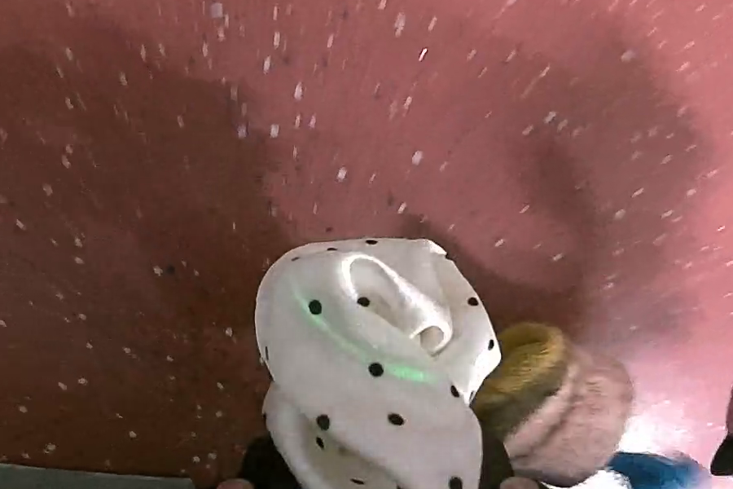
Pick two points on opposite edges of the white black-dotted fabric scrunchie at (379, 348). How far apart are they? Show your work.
Actual span: about 3.4 cm
Edge pixels: (265, 404), (468, 404)
Span in pixels = 468 - 265 = 203 px
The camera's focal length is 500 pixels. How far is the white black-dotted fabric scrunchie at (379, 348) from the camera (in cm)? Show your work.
Depth = focal length * actual span / span in pixels = 500 * 3.4 / 203 = 8.4 cm
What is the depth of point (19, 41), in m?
0.138
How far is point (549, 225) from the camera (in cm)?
20.4
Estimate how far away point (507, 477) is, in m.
0.081
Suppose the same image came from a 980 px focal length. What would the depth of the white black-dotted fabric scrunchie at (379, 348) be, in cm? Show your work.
Depth = focal length * actual span / span in pixels = 980 * 3.4 / 203 = 16.4 cm
